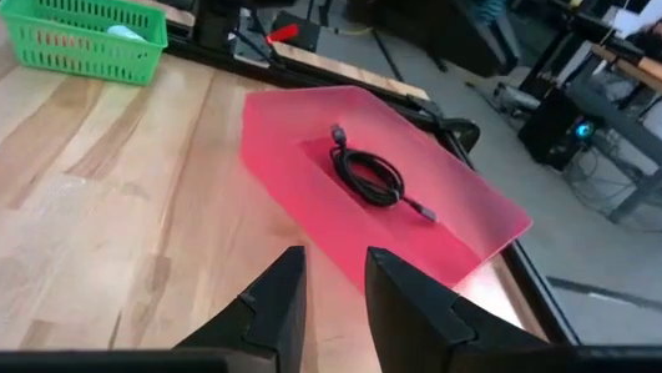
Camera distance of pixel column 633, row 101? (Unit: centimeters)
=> 317.5 cm
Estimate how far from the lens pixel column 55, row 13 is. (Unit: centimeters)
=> 45.1 cm
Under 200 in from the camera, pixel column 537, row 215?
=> Yep
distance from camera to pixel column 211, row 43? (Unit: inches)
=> 21.5 in
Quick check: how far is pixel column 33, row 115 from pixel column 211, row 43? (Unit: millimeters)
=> 261 mm
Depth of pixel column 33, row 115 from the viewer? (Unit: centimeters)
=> 34.7 cm
